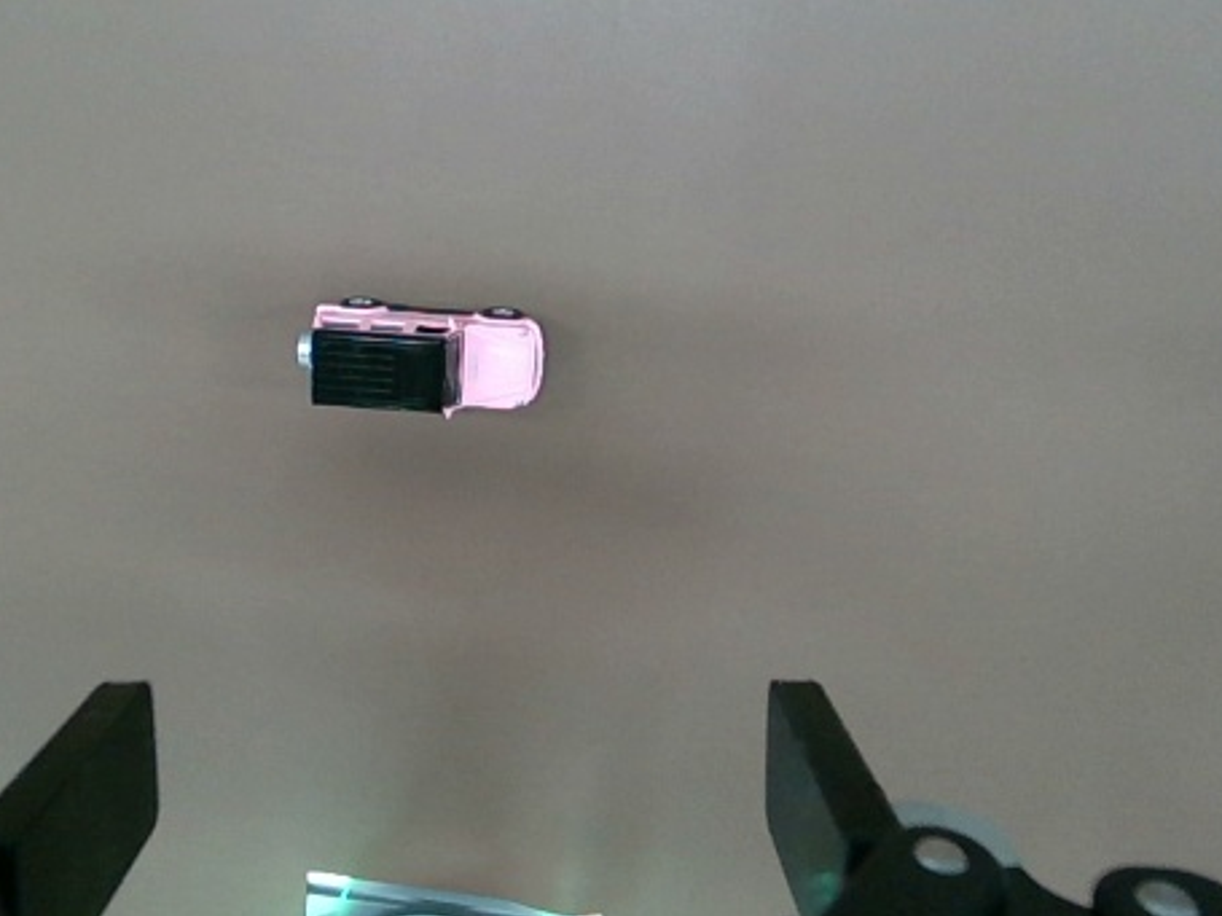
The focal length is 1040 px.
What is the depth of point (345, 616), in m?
0.640
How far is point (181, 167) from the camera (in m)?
0.577
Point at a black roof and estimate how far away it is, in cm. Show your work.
Pixel: (374, 372)
Endpoints: (313, 367), (447, 374)
Size in pixels = √((447 - 313)² + (374 - 367)²) = 134 px
Physical size ≈ 7.1 cm
Distance = focal length · physical size / size in pixels = 1040 · 7.1 / 134 = 55.1 cm
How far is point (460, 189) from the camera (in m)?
0.574
